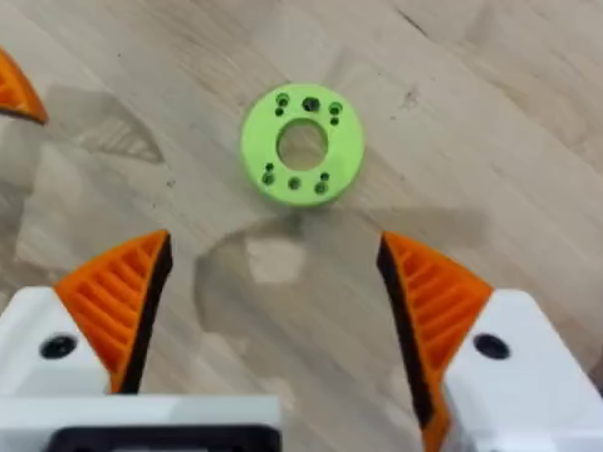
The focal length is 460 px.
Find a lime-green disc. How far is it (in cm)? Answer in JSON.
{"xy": [298, 102], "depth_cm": 33.4}
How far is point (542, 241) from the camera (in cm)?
34.5
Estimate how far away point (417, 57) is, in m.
0.349
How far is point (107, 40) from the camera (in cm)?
35.8
